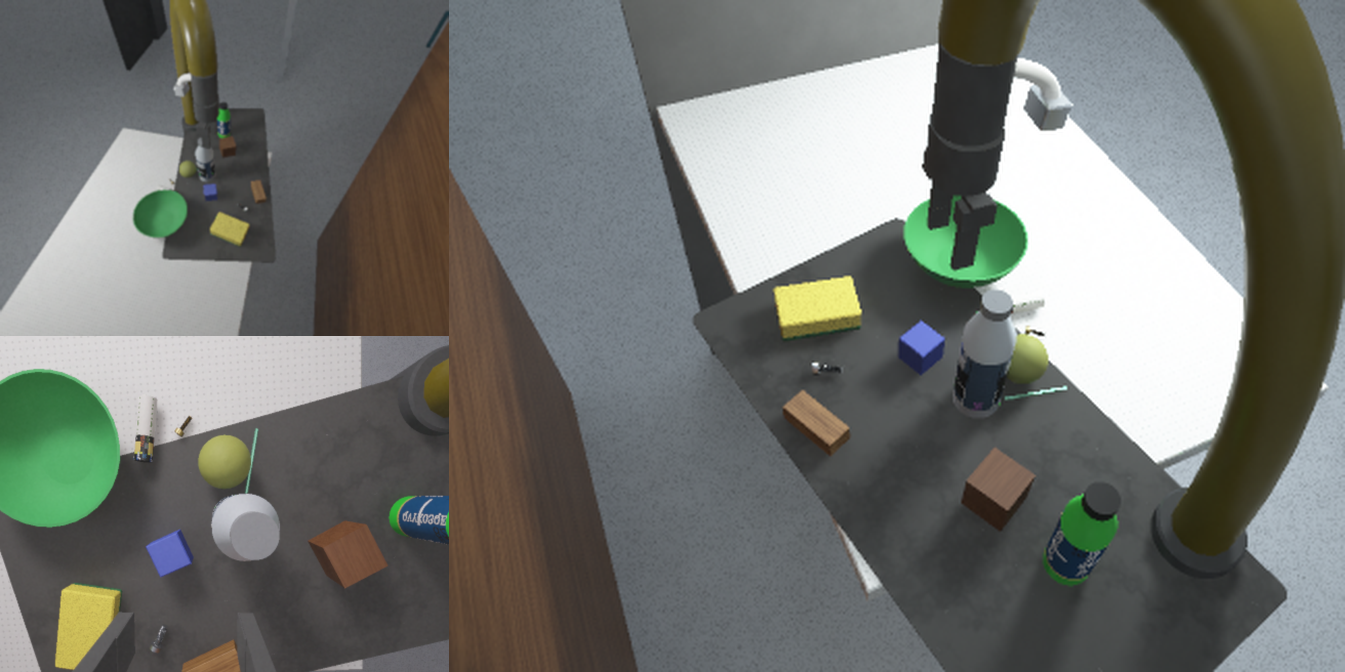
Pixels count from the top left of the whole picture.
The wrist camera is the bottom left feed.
**Is it the bottle seen at (247, 528) or the cube seen at (348, 553) that's farther from the camera? Use a full sentence.**
Depth comparison of the bottle seen at (247, 528) and the cube seen at (348, 553): the farther is the cube.

**Distance to the bolt seen at (157, 642) exceeds distance to the ball seen at (224, 461) by how much in m? Use a full sentence.**
Taking the ball seen at (224, 461) as the reference, the bolt seen at (157, 642) is farther away by 0.046m.

**Depth estimate for the spot at (166, 414), please. I need it in m. Tell me briefly.**
The scene depth at the spot at (166, 414) is 0.347m.

**How much distance lies between the block seen at (170, 553) and the bolt seen at (157, 642), point to point in m? Use a full sentence.**
The segment joining the block seen at (170, 553) and the bolt seen at (157, 642) has a length of 0.121m.

**At what distance from the camera does the battery seen at (145, 428) appear in m? Use a full sentence.**
In camera coordinates, the battery seen at (145, 428) has a depth of 0.324m.

**Find the distance between the block seen at (170, 553) and the camera. I need it in m. Use a full sentence.**
In this image, the depth of the block seen at (170, 553) is roughly 0.310m.

